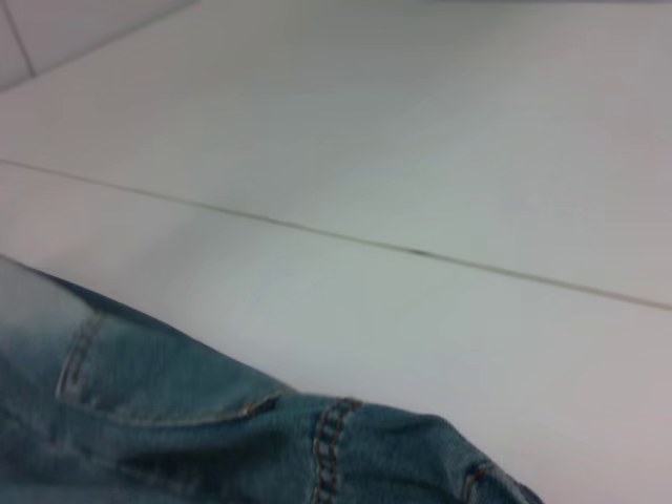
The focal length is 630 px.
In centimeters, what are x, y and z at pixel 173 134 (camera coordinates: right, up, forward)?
(-17.7, 12.5, 67.0)

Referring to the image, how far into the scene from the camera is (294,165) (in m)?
0.573

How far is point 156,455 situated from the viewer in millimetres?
318

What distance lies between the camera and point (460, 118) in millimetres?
599

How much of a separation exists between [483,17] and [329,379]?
63.3 centimetres

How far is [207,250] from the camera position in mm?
478

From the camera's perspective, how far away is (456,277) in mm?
407

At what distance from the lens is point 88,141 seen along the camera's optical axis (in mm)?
695

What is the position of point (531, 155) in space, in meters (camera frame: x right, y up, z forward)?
(0.154, 0.080, 0.521)

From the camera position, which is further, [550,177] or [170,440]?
[550,177]

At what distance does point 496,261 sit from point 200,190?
0.903 ft

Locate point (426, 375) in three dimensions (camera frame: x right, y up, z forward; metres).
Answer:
(0.045, -0.065, 0.342)

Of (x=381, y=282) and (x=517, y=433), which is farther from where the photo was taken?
(x=381, y=282)

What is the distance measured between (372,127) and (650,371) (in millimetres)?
364

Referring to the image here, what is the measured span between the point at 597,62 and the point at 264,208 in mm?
388

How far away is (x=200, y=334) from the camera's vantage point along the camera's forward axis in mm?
400

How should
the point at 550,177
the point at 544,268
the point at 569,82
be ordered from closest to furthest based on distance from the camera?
the point at 544,268 < the point at 550,177 < the point at 569,82

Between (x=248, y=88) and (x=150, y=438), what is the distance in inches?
20.23

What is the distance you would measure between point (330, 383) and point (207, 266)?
15.8 cm

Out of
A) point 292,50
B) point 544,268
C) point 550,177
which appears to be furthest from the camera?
point 292,50

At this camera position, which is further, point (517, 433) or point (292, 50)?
point (292, 50)

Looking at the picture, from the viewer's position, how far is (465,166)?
20.64 inches

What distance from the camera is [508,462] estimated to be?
292mm
